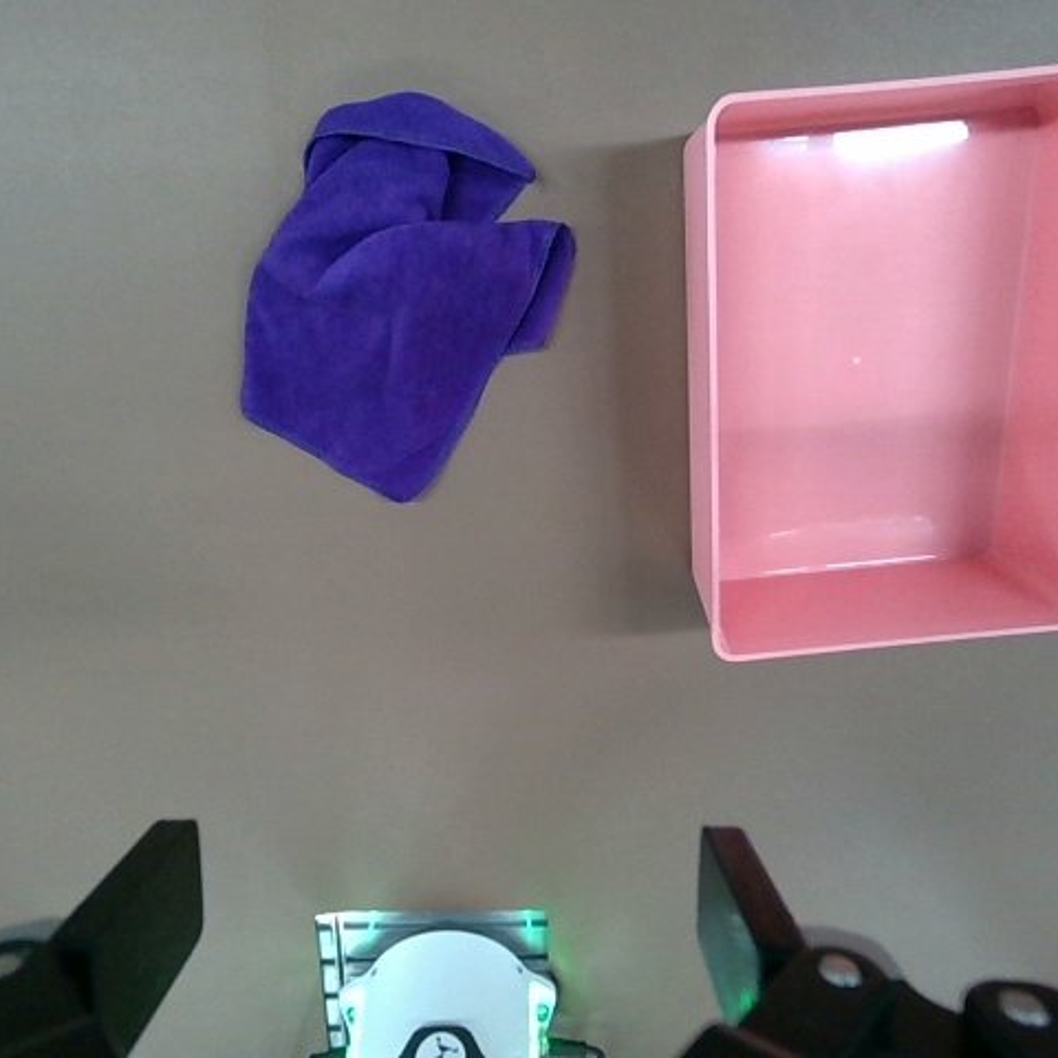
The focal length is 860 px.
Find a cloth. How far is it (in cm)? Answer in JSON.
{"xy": [393, 292], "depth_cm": 52.1}
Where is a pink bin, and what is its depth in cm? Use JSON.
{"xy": [918, 254], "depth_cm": 54.6}
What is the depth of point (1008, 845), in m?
0.713
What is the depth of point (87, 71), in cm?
50.0
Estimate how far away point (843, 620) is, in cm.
55.4
